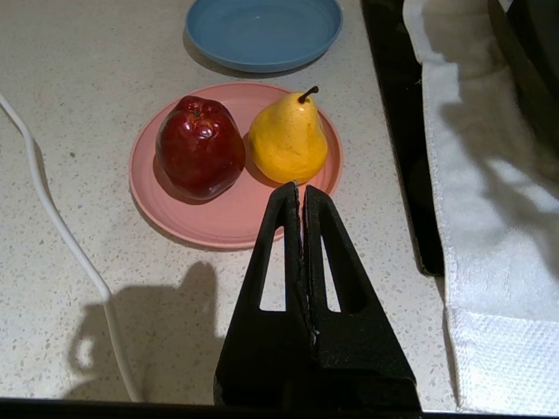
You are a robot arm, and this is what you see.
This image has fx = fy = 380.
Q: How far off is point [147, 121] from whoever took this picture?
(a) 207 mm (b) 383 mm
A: b
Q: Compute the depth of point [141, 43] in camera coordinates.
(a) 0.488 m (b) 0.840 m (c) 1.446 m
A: a
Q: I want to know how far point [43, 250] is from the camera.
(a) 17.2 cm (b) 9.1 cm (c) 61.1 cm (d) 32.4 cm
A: d
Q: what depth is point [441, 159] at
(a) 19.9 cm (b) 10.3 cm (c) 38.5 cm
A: c
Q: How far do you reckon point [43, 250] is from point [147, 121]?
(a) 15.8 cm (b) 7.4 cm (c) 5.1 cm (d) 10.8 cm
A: a
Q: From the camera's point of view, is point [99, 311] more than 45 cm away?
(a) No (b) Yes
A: a
